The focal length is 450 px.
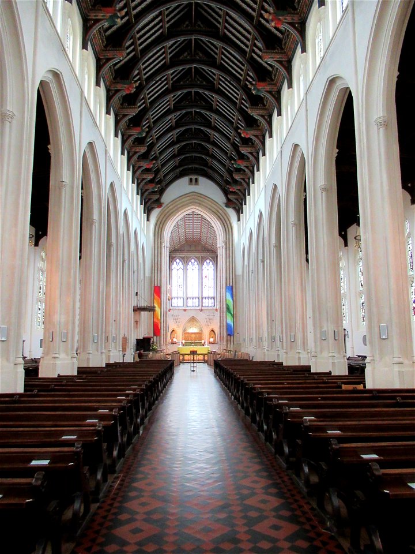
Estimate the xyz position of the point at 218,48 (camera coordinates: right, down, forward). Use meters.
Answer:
(0.44, -9.33, 18.31)

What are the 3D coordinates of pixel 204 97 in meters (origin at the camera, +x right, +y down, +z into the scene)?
(-0.14, -9.42, 23.61)

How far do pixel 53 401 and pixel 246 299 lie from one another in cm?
2294

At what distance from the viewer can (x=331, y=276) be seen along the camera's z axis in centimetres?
1215

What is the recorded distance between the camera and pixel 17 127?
321 inches

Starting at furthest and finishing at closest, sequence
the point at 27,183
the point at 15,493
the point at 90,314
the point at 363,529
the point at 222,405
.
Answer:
the point at 90,314 → the point at 222,405 → the point at 27,183 → the point at 363,529 → the point at 15,493

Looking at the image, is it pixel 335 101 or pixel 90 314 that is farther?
pixel 90 314

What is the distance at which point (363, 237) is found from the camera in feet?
29.1

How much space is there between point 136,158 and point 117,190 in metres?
4.45

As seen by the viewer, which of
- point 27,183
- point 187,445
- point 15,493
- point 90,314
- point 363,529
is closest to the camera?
point 15,493

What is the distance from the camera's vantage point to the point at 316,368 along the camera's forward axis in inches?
480

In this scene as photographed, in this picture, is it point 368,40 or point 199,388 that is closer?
point 368,40

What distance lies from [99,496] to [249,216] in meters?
23.3

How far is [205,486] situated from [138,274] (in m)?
22.2

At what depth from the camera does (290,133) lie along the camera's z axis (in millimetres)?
15609

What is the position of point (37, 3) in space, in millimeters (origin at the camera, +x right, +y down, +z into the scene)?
(-3422, -5483, 9008)

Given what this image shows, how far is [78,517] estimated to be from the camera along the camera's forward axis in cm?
363

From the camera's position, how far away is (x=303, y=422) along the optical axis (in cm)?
441

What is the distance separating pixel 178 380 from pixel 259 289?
23.9ft

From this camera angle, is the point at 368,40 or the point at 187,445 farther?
the point at 368,40

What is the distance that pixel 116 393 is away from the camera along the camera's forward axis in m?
7.07

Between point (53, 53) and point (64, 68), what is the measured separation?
0.93 m

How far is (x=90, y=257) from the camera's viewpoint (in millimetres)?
14859
